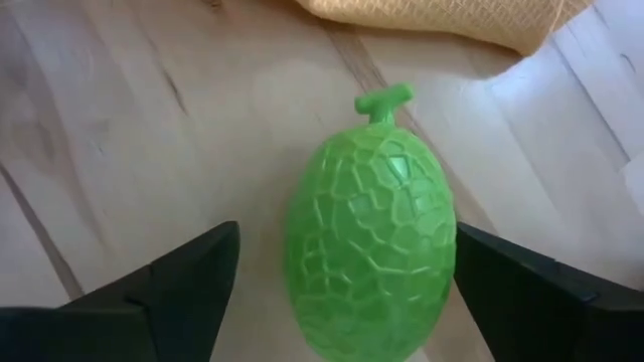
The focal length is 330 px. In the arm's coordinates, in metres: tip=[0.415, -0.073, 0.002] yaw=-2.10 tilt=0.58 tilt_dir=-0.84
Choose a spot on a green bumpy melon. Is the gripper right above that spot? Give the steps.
Green bumpy melon: pixel (371, 236)
Where the gripper would land: (351, 235)
Error right in the picture ≈ -0.003 m
Error up in the picture ≈ -0.001 m
Picture right, in the arm's axes = (cos(yaw), sin(yaw)) = (cos(-2.10), sin(-2.10)) = (-0.505, -0.863)
Picture up, in the arm's axes = (-sin(yaw), cos(yaw)) = (0.863, -0.505)
Move = error right × picture right + error up × picture up = -0.003 × (-0.505, -0.863) + (-0.001) × (0.863, -0.505) = (0.001, 0.003) m
Goal = tip + move = (0.415, -0.073) + (0.001, 0.003) = (0.416, -0.070) m
Distance to move = √(0.001² + 0.003²) = 0.003 m
Lined up (within 0.02 m)? 0.003 < 0.02, so yes
